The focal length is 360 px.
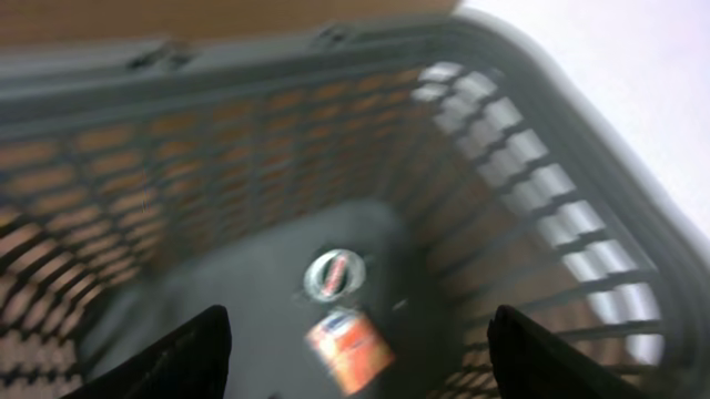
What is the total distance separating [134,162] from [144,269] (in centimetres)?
15.9

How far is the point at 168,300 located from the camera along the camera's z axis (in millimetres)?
354

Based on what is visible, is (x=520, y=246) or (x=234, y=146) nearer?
(x=234, y=146)

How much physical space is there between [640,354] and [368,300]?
247 millimetres

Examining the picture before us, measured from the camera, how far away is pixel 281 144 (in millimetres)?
285

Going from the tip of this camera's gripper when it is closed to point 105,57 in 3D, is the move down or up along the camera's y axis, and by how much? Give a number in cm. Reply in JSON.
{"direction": "up", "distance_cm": 10.3}

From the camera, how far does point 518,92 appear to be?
280 millimetres

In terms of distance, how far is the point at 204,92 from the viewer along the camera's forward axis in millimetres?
206

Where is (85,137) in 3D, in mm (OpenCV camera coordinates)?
(-146, -33, 191)

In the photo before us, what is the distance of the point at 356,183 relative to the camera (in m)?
0.421

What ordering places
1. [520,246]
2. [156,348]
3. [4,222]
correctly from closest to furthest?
[156,348]
[4,222]
[520,246]

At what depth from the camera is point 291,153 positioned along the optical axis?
0.992ft

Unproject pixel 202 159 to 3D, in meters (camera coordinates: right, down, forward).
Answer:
(-0.109, -0.029, 0.252)

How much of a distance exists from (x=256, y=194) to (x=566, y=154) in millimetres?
259

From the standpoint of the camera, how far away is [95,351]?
1.043 ft

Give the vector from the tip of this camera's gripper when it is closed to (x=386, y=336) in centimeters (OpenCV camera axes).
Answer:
(3.3, 11.6, 30.0)

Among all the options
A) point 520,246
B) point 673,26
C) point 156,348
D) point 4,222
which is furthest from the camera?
point 673,26

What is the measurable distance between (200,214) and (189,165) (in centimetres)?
7.2

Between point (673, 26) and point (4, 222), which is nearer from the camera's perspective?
point (4, 222)

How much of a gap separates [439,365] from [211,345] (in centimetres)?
36.2

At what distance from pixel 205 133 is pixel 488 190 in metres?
0.250

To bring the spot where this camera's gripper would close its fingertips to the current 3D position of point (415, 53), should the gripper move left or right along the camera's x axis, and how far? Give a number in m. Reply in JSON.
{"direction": "right", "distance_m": 0.045}

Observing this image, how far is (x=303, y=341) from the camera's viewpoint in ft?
1.214

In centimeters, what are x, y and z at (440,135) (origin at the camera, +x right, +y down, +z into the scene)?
(8.4, -6.5, 36.2)

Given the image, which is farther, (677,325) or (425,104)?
(425,104)

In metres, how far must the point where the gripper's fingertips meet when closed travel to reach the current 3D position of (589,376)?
0.053

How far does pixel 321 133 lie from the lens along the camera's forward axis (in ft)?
0.986
